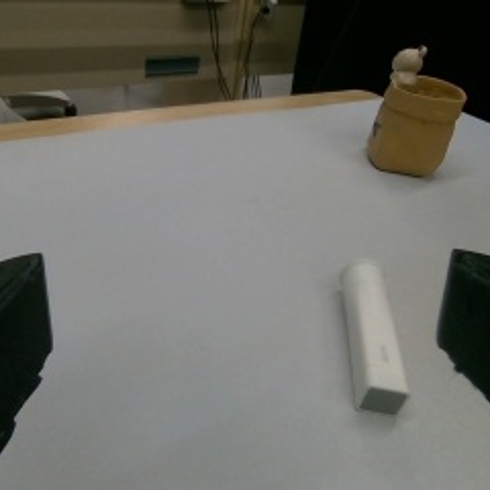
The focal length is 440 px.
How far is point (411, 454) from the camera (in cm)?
19.2
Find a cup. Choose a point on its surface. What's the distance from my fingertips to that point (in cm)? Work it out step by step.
Where the fingertips would meet: pixel (234, 274), depth ~ 11.4 cm
Cup: pixel (423, 107), depth ~ 38.2 cm
Forward = object depth - fingertip depth = 38.2 - 11.4 = 26.8 cm
Right of the fingertips ~ 18.7 cm
Down from the fingertips ~ -12.7 cm
Straight-line distance = sqrt(forward**2 + right**2 + down**2) = sqrt(26.8**2 + 18.7**2 + (-12.7)**2) = 35.1 cm
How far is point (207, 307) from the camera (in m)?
0.256
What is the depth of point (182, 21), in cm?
145.9
